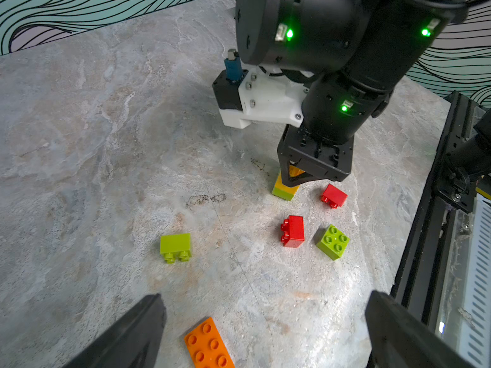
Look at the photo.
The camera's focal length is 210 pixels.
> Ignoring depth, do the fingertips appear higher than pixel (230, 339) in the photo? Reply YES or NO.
YES.
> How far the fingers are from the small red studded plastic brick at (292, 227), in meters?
Estimated at 0.186 meters.
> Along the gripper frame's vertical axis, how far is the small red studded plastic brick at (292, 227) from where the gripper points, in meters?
You'd move 0.088 meters down.
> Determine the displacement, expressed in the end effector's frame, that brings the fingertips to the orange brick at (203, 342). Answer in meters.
You'd move 0.062 meters left, 0.148 meters down and 0.063 meters forward.
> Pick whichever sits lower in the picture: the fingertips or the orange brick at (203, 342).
In the picture, the orange brick at (203, 342) appears lower than the fingertips.
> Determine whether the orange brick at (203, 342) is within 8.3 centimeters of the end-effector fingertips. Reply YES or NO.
NO
